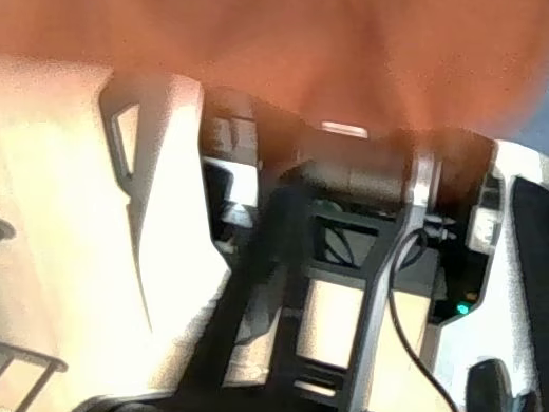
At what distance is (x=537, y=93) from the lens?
0.653 ft

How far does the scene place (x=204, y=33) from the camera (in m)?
0.21

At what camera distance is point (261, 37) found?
0.20 meters

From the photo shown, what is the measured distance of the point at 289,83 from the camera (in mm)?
210
